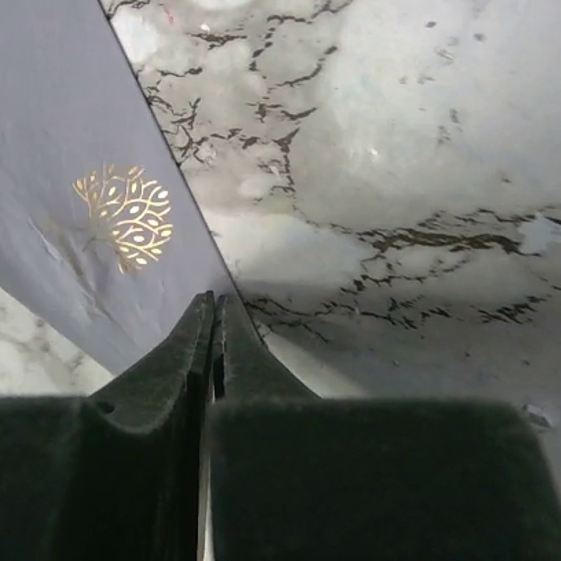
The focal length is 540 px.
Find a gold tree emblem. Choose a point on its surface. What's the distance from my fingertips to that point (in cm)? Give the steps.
Where the fingertips would meet: at (218, 305), depth ≈ 14.9 cm
Gold tree emblem: at (129, 206), depth ≈ 16.8 cm
Ahead = object depth - fingertip depth = 16.8 - 14.9 = 1.9 cm
Right of the fingertips ≈ -2.8 cm
Down from the fingertips ≈ -2.8 cm
Distance = √(ahead² + right² + down²) = √(1.9² + (-2.8)² + (-2.8)²) = 4.4 cm
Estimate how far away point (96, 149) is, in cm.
16.6
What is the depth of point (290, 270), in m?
0.134
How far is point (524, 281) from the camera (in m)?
0.093
